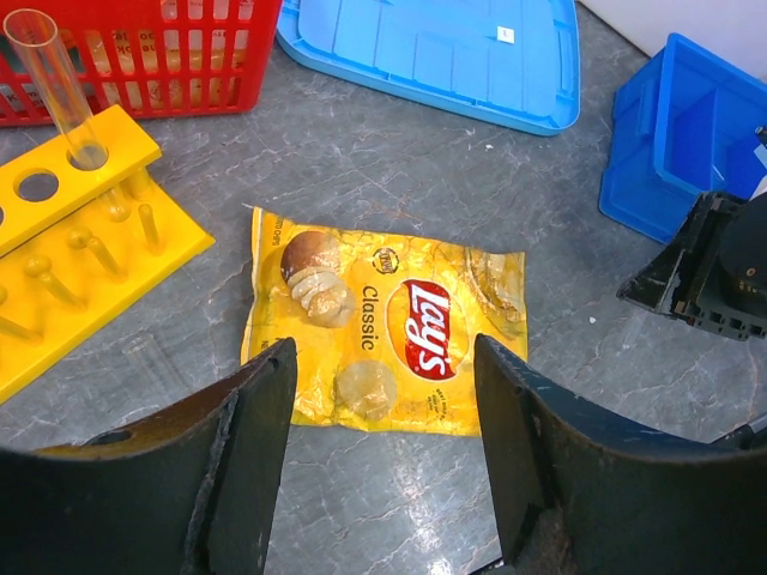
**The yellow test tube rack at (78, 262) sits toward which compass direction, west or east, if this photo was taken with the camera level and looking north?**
West

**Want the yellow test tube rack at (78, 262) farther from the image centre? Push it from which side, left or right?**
Right

